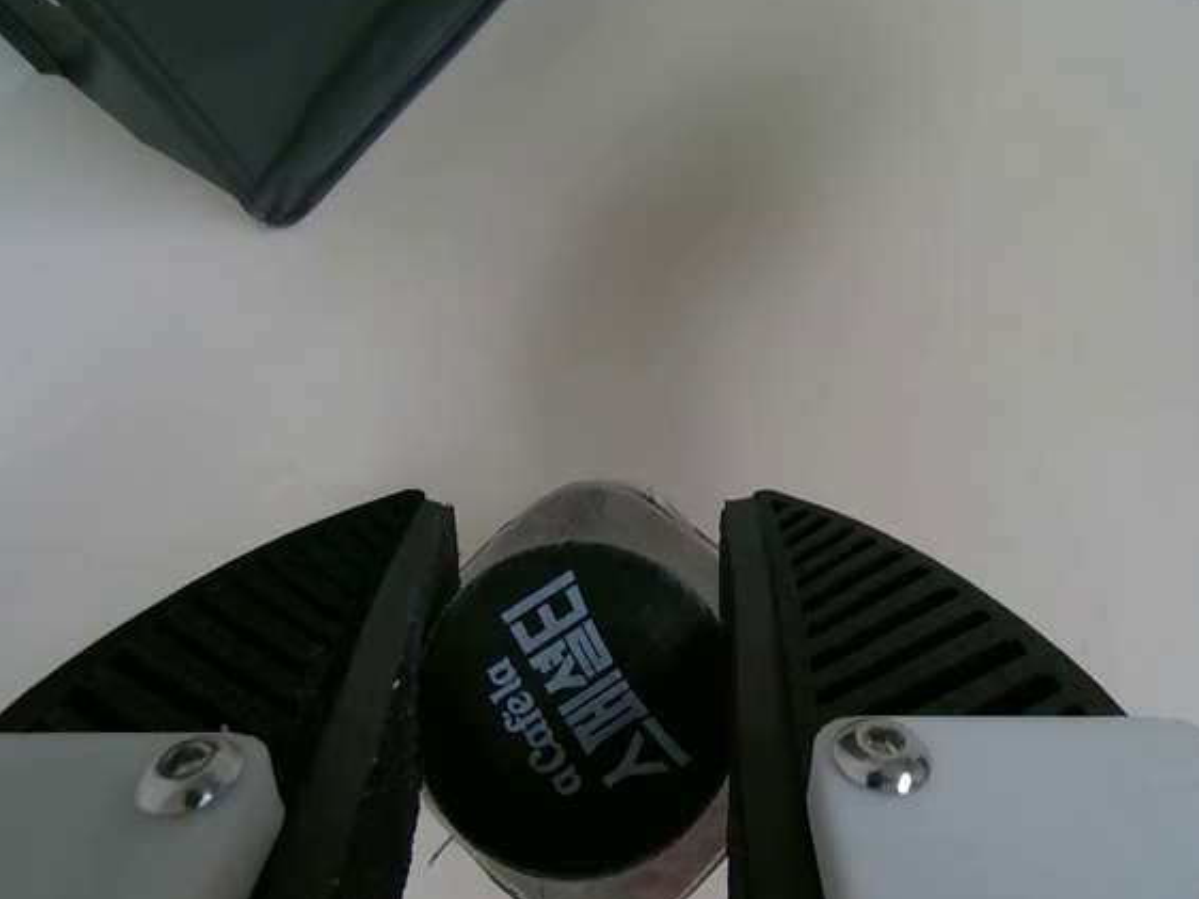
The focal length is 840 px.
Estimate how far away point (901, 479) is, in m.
0.27
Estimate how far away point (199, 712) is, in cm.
8.0
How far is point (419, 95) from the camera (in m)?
0.31
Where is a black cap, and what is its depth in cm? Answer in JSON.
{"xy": [572, 680], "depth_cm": 10.0}
